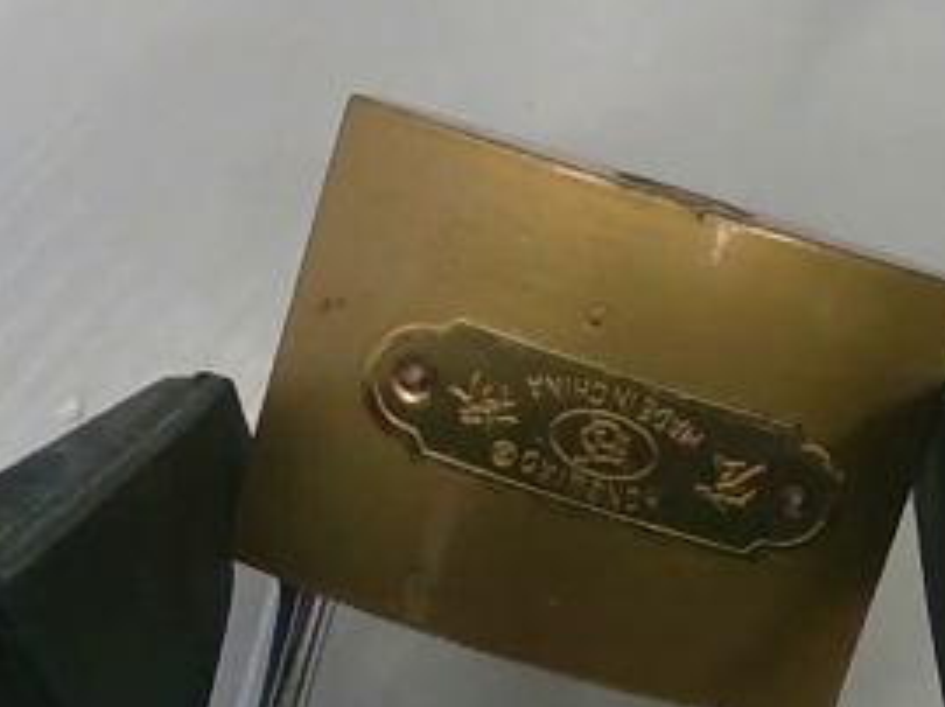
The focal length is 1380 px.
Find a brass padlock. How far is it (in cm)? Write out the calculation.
Position in the image: (593, 425)
Edges: (238, 506), (833, 702)
Size in pixels = sqrt((833 - 238)^2 + (702 - 506)^2) = 626 px
Actual size: about 6.3 cm
Distance = focal length * actual size / size in pixels = 1380 * 6.3 / 626 = 13.9 cm
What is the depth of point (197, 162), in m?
0.197
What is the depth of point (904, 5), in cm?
22.2
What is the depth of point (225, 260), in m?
0.194
